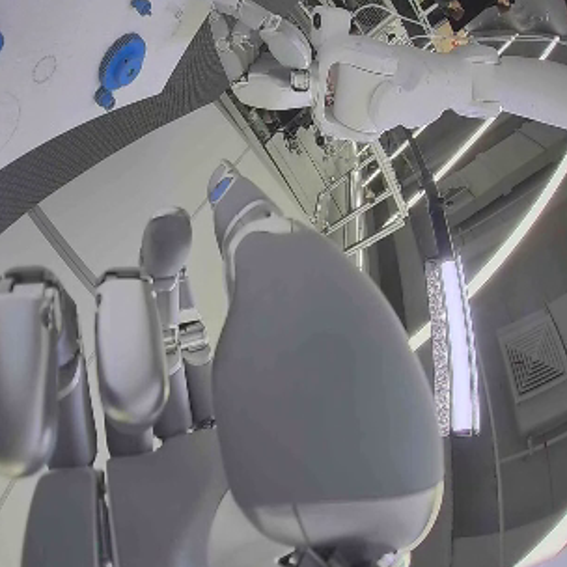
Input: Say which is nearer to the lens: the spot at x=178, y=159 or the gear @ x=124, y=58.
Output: gear @ x=124, y=58
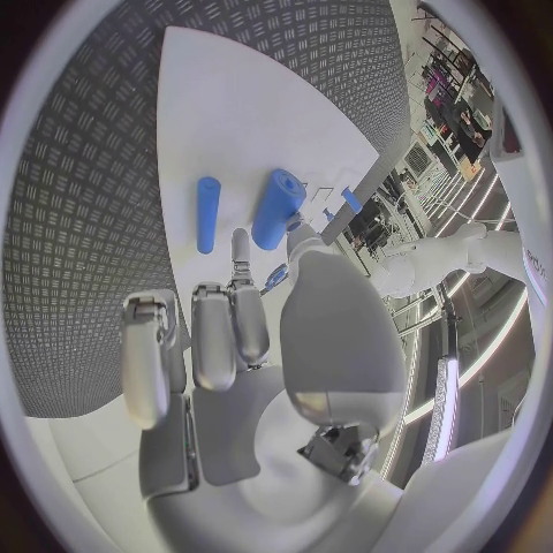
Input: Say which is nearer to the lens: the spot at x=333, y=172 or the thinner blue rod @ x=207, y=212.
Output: thinner blue rod @ x=207, y=212
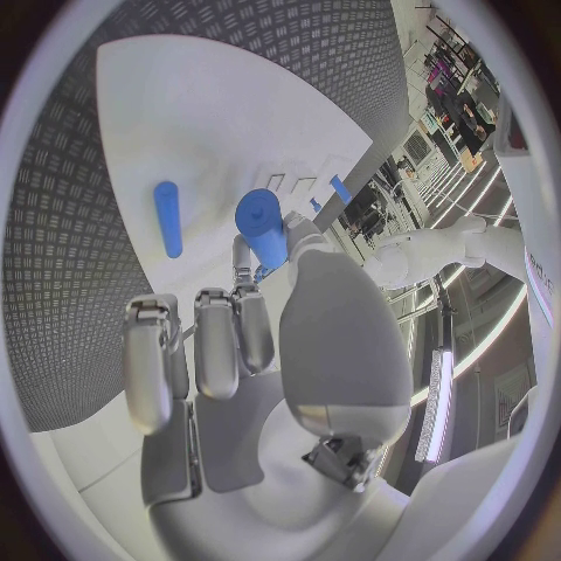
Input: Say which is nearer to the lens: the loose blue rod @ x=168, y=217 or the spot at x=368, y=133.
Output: loose blue rod @ x=168, y=217
